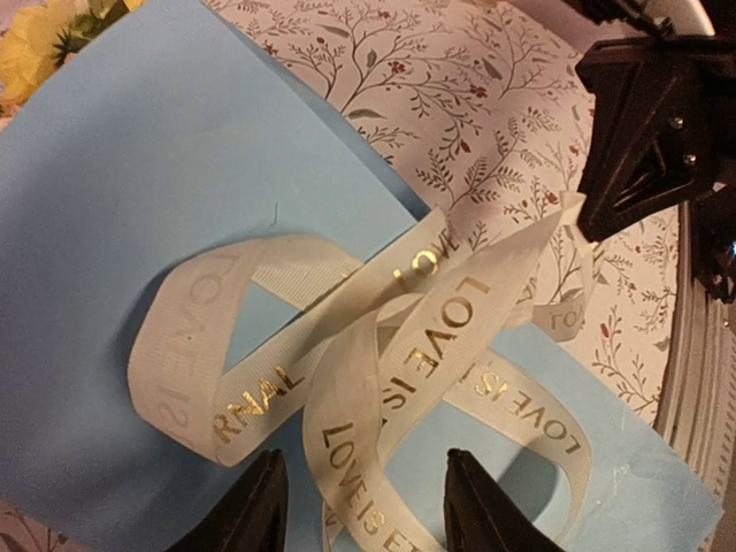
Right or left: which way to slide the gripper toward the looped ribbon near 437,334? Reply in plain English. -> Relative to the end effector, the looped ribbon near 437,334 falls on the right.
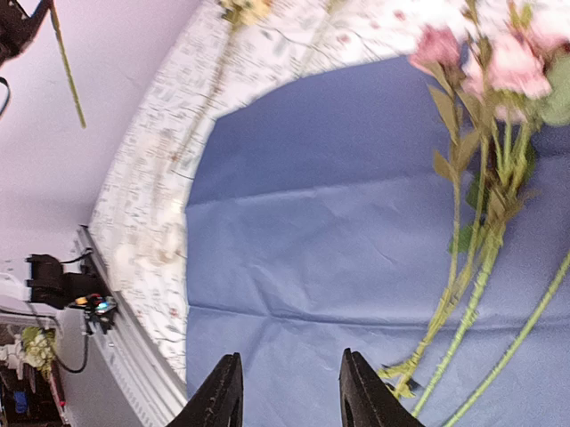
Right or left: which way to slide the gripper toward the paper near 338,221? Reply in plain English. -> Relative to the end effector, the paper near 338,221 falls on the right.
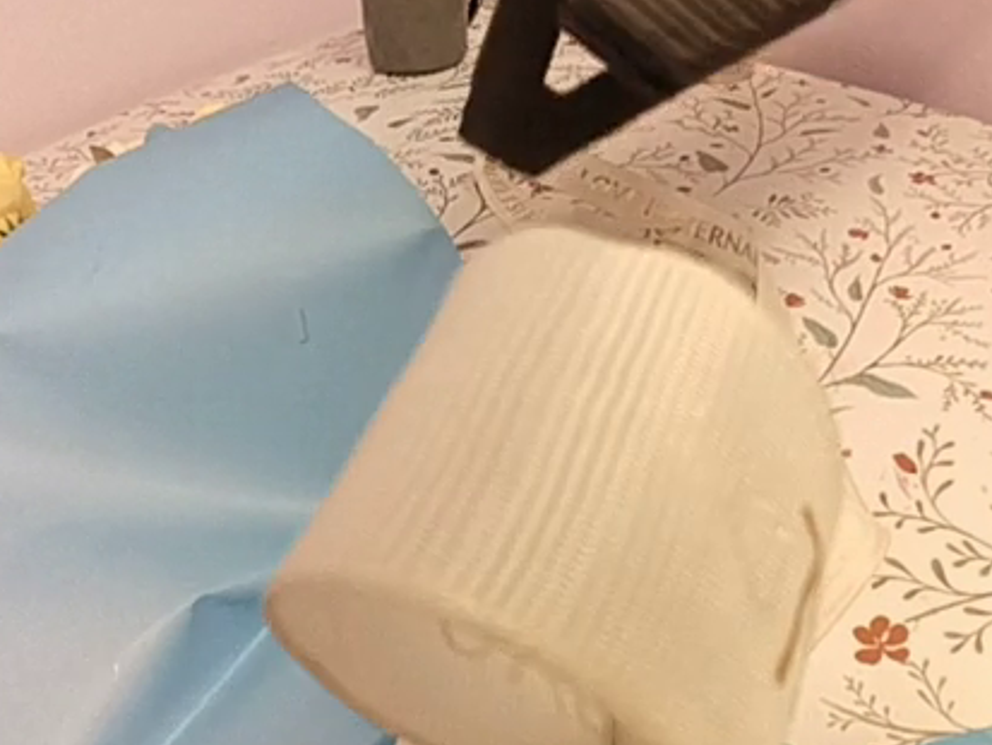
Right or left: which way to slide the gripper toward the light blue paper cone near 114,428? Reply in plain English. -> Relative to the end effector, the light blue paper cone near 114,428 falls on the left.
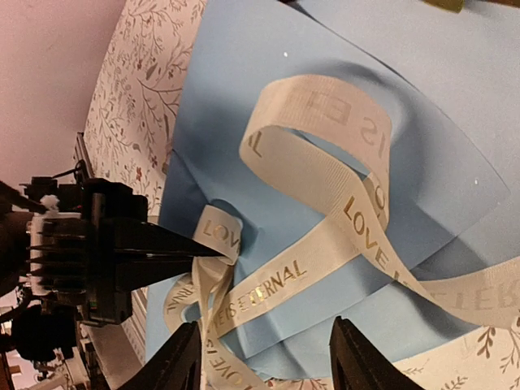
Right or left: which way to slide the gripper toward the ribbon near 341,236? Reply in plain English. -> Relative to the end effector, the ribbon near 341,236 falls on the right.
